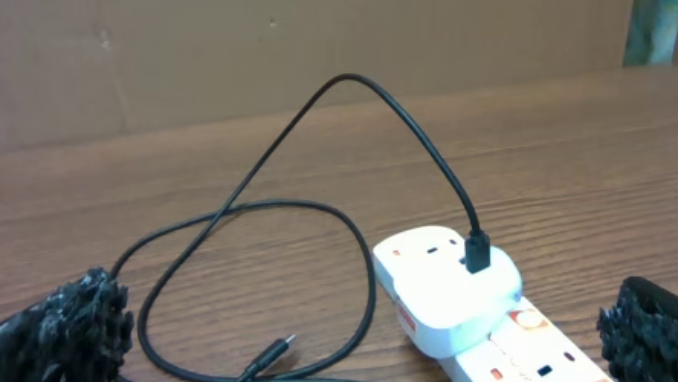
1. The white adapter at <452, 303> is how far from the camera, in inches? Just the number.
10.1
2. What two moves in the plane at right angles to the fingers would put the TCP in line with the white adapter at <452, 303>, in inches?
right: 1.5 and down: 4.8
